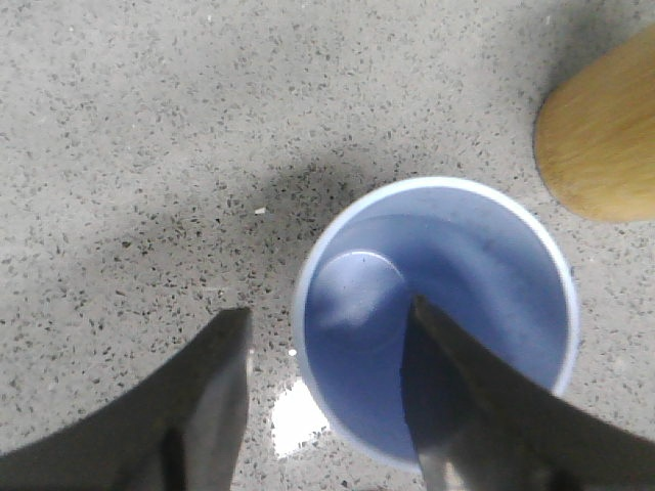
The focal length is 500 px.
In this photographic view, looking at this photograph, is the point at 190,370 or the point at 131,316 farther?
the point at 131,316

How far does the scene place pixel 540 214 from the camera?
0.26 m

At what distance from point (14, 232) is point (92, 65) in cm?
8.2

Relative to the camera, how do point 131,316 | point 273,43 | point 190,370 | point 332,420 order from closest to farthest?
point 190,370 → point 332,420 → point 131,316 → point 273,43

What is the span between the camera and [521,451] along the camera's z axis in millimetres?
68

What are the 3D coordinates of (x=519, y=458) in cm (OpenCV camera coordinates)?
(2.6, 3.2, 6.8)

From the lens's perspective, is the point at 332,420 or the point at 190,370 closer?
the point at 190,370

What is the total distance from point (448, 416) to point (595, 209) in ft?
0.61

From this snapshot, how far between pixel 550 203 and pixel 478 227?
121mm

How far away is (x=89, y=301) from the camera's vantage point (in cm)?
22.0

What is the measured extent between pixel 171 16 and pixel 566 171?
0.20 meters

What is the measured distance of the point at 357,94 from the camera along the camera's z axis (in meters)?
0.25

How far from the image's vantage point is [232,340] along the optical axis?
0.10 metres

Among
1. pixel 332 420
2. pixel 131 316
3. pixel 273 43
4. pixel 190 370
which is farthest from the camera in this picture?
pixel 273 43

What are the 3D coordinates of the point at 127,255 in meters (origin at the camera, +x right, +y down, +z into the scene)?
(-0.090, 0.014, 0.225)

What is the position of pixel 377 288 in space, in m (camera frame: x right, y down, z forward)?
(0.022, 0.030, 0.231)

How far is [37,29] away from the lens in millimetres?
230

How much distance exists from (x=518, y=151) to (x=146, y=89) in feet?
0.60

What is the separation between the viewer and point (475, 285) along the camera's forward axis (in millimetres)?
176

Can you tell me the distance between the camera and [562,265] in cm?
13.8

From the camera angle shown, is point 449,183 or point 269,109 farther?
point 269,109

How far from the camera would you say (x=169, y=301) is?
22.5cm

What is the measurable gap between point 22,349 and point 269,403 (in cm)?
10.8
